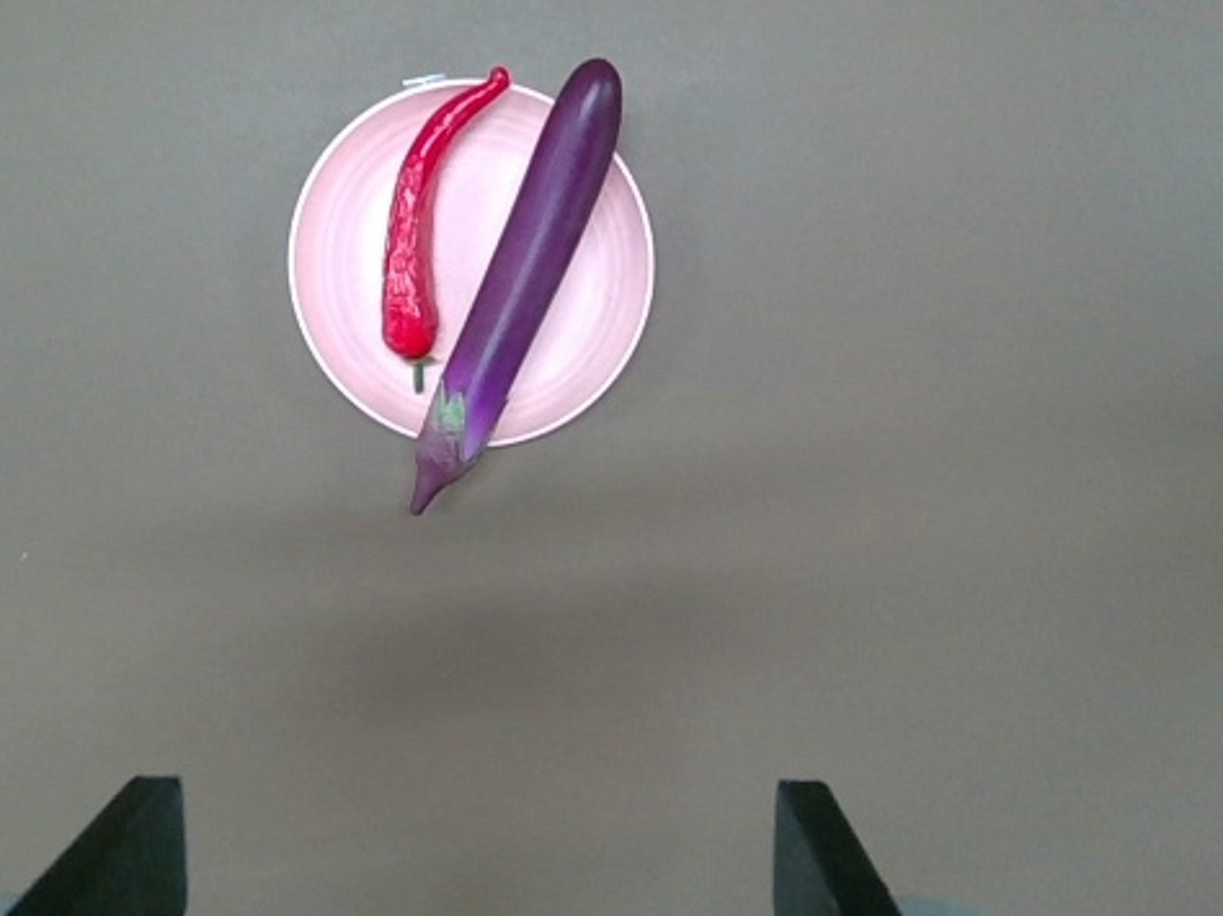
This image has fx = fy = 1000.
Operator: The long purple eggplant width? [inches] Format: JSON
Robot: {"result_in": 1.5}
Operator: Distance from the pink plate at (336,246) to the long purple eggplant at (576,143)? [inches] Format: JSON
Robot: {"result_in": 5.7}
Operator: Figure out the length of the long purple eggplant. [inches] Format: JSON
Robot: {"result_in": 9.8}
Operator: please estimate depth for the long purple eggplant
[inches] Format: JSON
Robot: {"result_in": 19.7}
